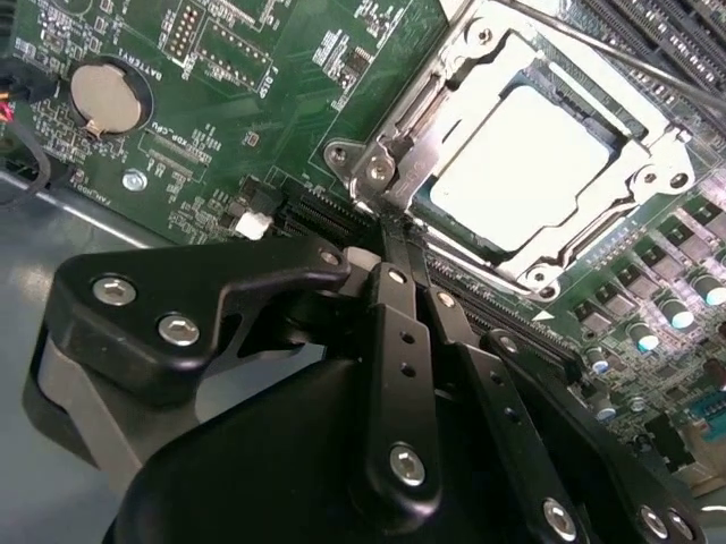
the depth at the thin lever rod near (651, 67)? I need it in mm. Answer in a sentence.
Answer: The camera is 123 mm from the thin lever rod near (651, 67).
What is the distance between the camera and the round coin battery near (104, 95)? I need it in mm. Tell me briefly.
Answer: 129 mm.
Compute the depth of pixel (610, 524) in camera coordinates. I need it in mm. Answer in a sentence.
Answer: It's roughly 78 mm from the lens.
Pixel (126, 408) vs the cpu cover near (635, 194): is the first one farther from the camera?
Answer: no
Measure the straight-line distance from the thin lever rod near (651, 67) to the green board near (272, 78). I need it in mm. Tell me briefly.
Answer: 106 mm
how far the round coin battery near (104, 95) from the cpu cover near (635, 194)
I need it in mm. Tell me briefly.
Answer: Around 163 mm.
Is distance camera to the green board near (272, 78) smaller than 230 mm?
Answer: yes
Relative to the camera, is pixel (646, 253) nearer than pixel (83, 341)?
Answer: no
